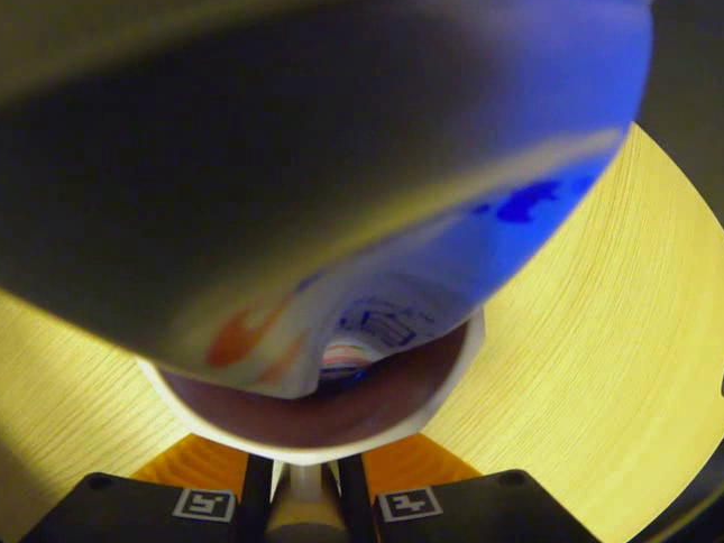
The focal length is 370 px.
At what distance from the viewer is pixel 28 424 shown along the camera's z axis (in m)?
0.128

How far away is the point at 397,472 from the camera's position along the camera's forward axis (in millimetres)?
80

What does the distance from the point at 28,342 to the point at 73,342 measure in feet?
0.130

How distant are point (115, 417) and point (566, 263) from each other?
0.276 metres

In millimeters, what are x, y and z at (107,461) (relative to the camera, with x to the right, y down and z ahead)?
(-131, 126, 135)

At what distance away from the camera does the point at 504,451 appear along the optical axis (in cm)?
16.7

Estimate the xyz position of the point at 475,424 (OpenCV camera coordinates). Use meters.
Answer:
(0.063, 0.092, 0.170)

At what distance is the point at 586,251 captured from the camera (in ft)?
0.669

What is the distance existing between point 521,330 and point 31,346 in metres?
0.284

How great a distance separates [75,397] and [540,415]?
260 mm

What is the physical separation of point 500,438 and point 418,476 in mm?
120

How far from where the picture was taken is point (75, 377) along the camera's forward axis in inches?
5.70

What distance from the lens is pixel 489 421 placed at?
171 millimetres

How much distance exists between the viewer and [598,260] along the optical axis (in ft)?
0.669

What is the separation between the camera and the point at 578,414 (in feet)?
0.581

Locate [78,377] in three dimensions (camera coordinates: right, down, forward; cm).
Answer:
(-15.1, 7.2, 14.5)

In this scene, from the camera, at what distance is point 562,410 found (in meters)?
0.177
